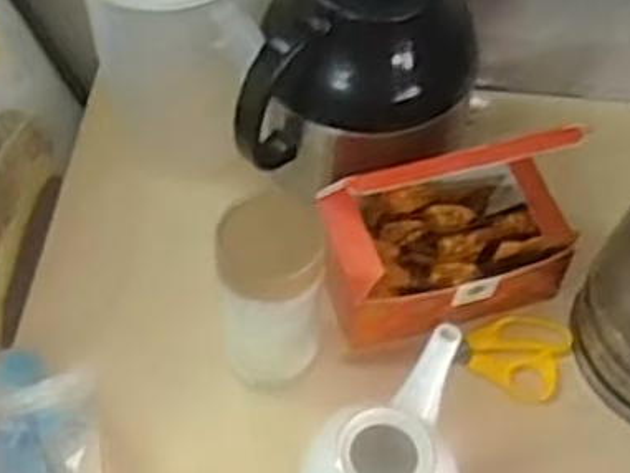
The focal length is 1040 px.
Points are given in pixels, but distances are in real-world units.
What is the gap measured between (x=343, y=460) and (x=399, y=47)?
0.29 m

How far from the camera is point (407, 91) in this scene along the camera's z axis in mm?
729

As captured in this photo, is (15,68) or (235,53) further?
(15,68)

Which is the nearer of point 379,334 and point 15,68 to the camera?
point 379,334

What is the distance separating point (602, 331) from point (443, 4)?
242mm

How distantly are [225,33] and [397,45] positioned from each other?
0.384 ft

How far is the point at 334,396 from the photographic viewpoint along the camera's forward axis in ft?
2.39

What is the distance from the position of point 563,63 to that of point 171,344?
377 mm

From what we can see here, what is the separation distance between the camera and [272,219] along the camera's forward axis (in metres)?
0.66

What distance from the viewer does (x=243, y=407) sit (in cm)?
72.8

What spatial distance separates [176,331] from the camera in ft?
2.51

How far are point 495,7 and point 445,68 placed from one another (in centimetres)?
12.4

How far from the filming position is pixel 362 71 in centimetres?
71.8

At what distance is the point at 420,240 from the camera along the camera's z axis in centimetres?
74.6

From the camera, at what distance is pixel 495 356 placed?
2.449 ft

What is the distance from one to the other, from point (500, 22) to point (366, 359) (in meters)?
0.29

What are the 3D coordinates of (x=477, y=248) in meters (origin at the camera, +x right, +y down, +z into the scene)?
(0.113, 0.009, 0.740)

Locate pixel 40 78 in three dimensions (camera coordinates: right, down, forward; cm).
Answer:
(-22.7, -13.1, 84.0)

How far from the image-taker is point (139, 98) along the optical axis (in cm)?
76.5

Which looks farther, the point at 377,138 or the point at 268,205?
the point at 377,138

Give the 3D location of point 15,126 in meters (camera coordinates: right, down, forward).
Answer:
(-0.235, -0.087, 0.798)
